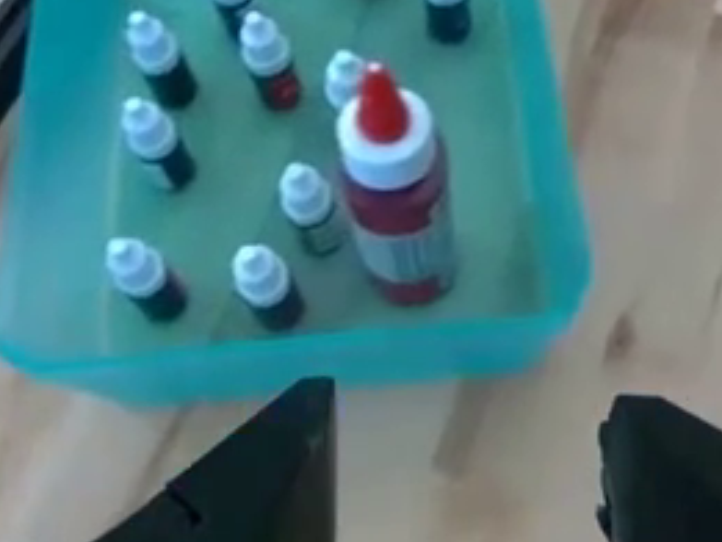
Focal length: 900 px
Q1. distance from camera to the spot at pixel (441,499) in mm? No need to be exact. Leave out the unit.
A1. 305

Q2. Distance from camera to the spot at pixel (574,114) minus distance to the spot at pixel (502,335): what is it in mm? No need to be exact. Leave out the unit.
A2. 95

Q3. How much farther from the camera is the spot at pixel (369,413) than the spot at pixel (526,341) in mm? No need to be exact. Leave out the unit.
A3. 45

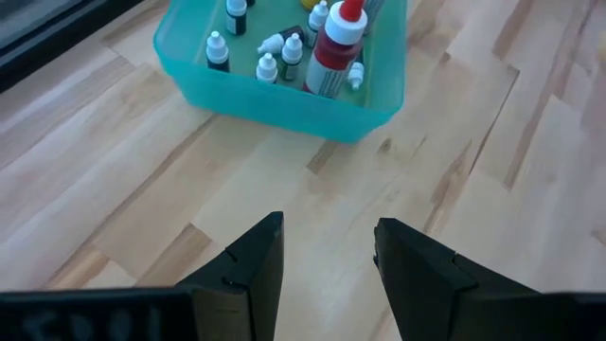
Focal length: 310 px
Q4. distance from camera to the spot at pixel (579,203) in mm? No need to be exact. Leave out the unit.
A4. 312

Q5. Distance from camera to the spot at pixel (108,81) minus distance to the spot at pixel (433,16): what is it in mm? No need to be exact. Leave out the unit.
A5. -104

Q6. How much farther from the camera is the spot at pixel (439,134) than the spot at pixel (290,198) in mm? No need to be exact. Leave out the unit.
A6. 51

